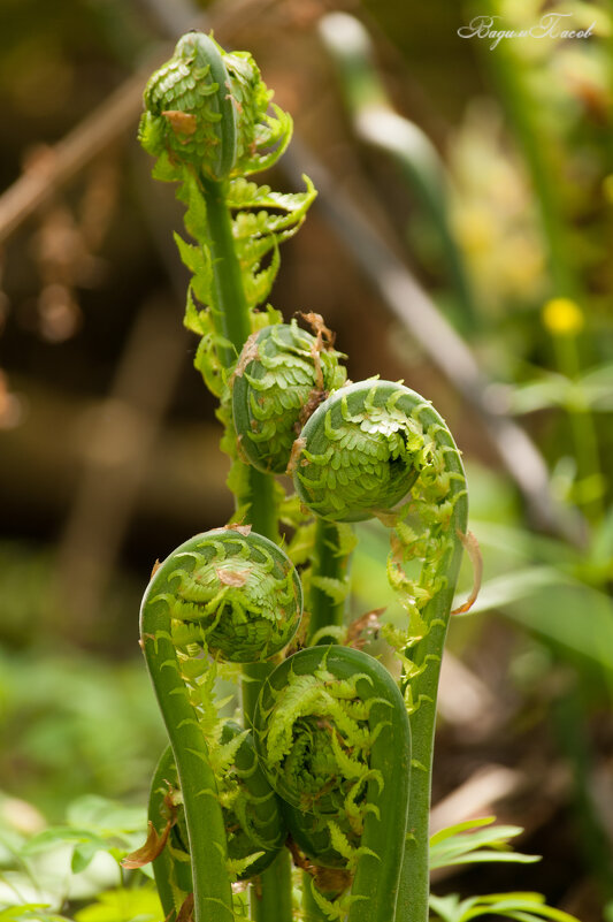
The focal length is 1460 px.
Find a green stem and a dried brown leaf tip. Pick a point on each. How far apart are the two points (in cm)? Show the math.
Green stem: pixel (252, 498), depth ≈ 34.6 cm
Dried brown leaf tip: pixel (476, 570), depth ≈ 32.8 cm
Offset in the image plane ≈ 5.4 cm
Depth offset = 34.6 - 32.8 = 1.8 cm
Total distance = sqrt(offset in the image plane^2 + depth offset^2) = sqrt(5.4^2 + 1.8^2) = 5.7 cm
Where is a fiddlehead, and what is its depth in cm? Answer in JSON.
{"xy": [227, 625], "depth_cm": 30.7}
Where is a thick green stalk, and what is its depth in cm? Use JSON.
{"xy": [190, 766], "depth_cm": 30.8}
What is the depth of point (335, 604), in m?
0.348
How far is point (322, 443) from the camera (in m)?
0.312
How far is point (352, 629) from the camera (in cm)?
35.6
